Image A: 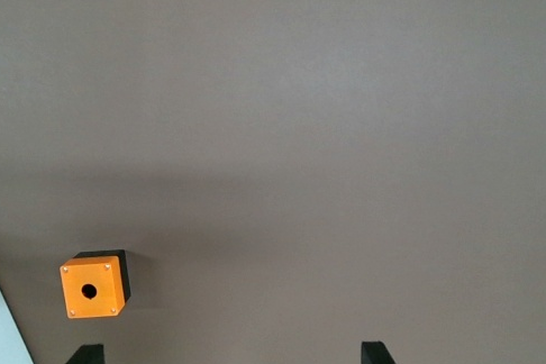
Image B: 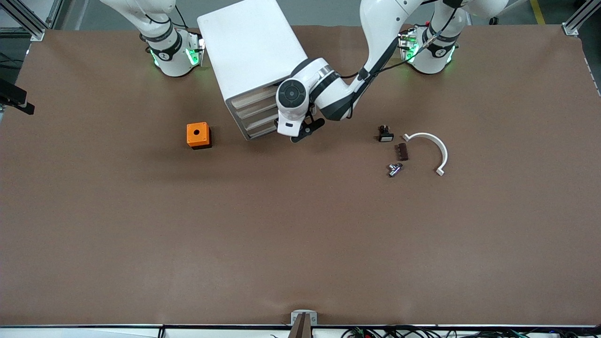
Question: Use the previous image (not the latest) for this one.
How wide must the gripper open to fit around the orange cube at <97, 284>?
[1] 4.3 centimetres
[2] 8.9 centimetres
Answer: [2]

